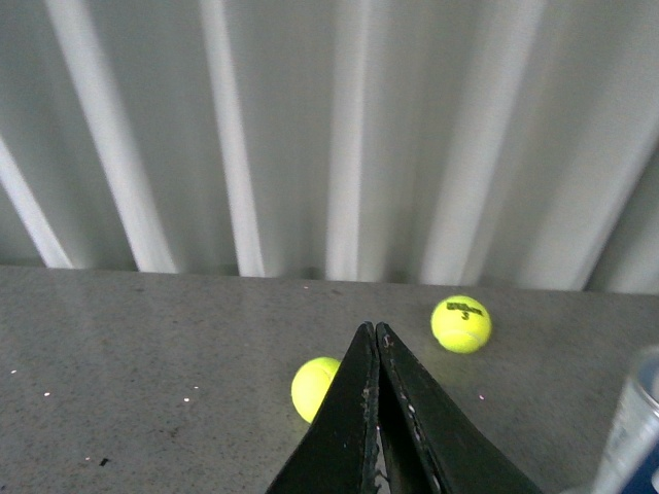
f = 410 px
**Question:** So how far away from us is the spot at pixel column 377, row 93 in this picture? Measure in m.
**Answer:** Approximately 0.454 m

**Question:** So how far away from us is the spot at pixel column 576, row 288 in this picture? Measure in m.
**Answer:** Approximately 0.623 m

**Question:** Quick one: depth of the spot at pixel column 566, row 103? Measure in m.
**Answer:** Approximately 0.471 m

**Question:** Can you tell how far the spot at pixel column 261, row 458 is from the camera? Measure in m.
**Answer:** Approximately 0.398 m

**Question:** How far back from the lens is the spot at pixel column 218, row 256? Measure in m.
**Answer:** Approximately 0.646 m

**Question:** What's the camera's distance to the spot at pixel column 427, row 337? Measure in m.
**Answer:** Approximately 0.544 m

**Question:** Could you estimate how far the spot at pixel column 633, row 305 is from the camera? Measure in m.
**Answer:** Approximately 0.614 m

